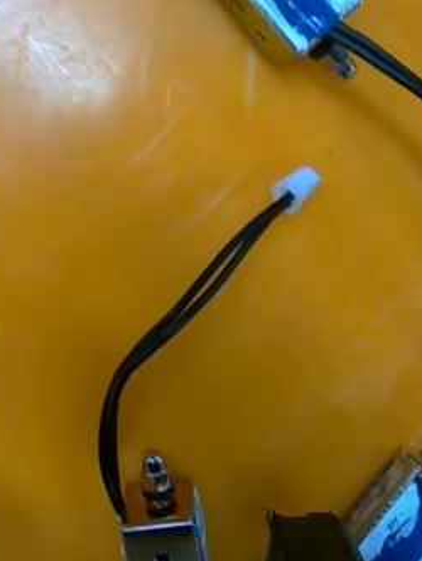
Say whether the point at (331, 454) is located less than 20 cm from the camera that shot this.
Yes.
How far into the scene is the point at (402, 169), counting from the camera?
The point at (402, 169) sits about 0.131 m away.
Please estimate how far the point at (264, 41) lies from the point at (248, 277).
I'd say 0.044 m.
